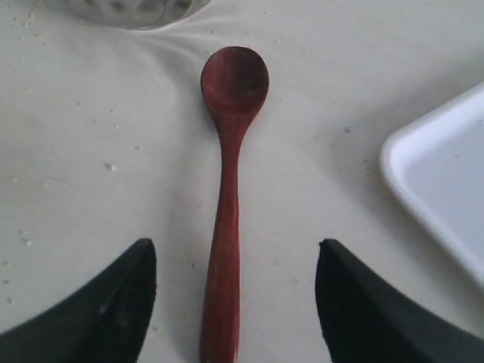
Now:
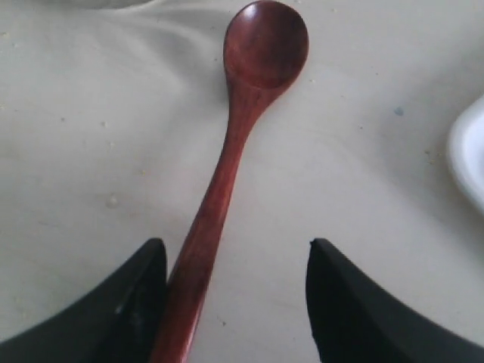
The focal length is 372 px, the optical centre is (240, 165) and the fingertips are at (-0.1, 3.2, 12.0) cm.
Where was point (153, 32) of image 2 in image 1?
[159, 50]
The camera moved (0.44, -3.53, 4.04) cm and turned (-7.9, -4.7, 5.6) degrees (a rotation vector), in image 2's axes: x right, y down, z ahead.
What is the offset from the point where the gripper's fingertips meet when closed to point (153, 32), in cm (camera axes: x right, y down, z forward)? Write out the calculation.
Same point in image 1: (159, 50)
Lens distortion: small
Corrected for the turn = (159, 50) rotated by (7.9, 4.7, -5.6) degrees = (173, 1)
Parallax in y = 1 - 32 = -31 px
Pixels from centre = 1 - 165 = -164 px
Depth = (focal length * move down - pixels from centre * move ahead) / parallax = (372 * (-3.53) - (-164) * 4.04) / (-31) = (-1313.16 - (-662.56)) / (-31) = -650.6 / (-31) = 21.0 cm
Right of the camera = (x - centre x) * depth / focal length = (153 - 240) * 21.0 / 372 = -4.9 cm
Down from the camera = (y - centre y) * depth / focal length = (32 - 165) * 21.0 / 372 = -7.5 cm
Offset = (right, down, depth) - fingertips = (-4.9, -7.5, 21.0) - (-0.1, 3.2, 12.0) = (-4.8, -10.7, 9.0) cm
Between the fingers? no
